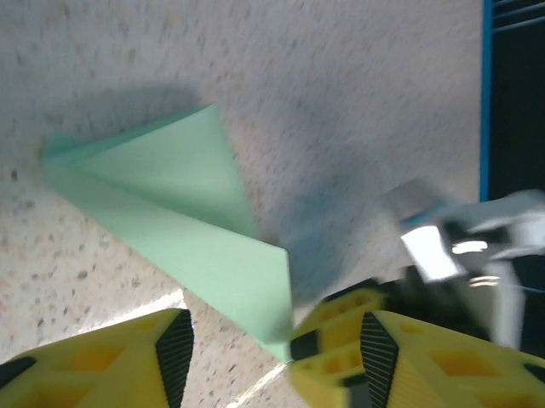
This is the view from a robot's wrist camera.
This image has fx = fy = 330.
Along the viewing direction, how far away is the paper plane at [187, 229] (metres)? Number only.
0.174
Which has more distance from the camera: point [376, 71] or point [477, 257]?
point [376, 71]
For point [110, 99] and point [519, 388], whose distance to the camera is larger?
point [110, 99]
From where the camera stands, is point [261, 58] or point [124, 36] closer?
point [124, 36]
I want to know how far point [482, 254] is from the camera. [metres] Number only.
0.141
